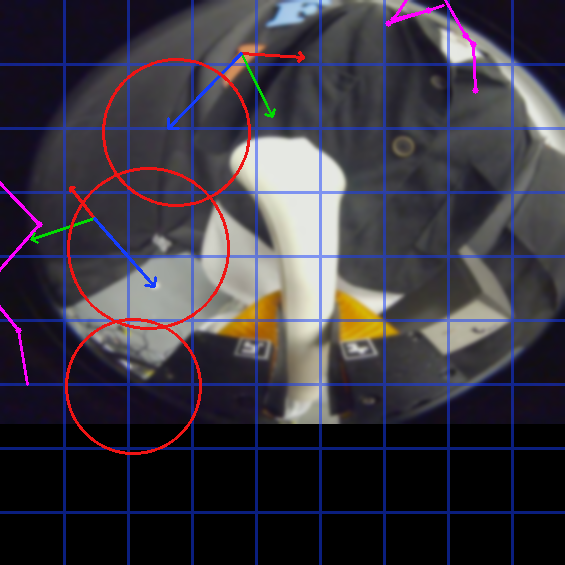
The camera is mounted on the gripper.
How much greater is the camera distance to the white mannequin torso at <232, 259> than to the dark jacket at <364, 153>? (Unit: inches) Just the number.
3.4
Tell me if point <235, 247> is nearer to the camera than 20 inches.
yep
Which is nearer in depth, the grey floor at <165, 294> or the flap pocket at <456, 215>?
flap pocket
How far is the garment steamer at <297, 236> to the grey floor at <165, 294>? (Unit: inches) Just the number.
42.0
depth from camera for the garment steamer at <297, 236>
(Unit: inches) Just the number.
4.5
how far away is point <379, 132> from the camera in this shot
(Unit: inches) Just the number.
5.6
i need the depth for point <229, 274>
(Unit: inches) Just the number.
10.1
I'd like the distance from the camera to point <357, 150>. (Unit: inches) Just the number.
6.1
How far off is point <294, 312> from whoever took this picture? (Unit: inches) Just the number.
3.9
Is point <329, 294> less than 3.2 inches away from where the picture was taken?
nope
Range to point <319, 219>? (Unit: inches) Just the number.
4.7
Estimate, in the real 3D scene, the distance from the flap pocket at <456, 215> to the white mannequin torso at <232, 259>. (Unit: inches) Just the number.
11.6
